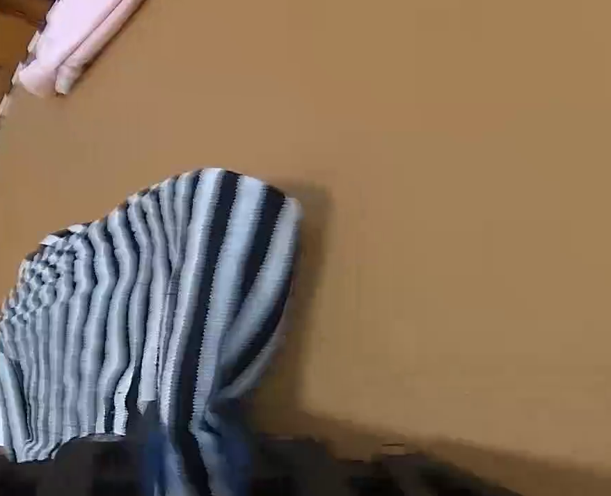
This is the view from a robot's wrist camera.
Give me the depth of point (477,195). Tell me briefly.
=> It's about 12.4 centimetres away.
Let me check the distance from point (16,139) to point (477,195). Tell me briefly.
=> 43.8 centimetres
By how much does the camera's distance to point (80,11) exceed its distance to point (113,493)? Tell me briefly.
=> About 26.3 centimetres.
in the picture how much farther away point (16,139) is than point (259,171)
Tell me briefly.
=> That's about 24.4 centimetres.
